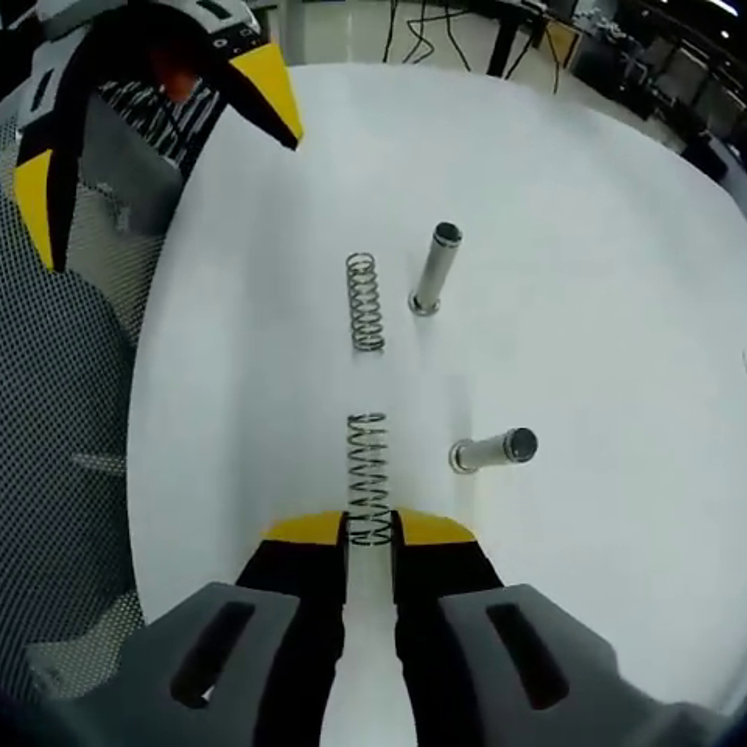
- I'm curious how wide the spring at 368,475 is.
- 1.7 cm
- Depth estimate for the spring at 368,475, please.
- It's 14.5 cm away.
